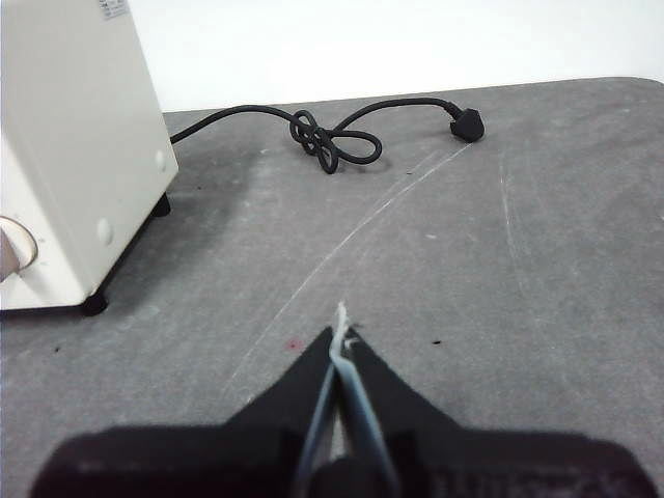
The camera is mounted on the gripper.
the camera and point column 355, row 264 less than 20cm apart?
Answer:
no
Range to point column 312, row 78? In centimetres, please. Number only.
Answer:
70.0
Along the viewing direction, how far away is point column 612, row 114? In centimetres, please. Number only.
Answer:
56.0
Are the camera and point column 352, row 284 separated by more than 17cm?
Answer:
yes
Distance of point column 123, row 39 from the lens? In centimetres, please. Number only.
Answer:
37.2
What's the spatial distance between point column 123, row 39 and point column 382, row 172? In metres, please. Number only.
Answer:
0.262
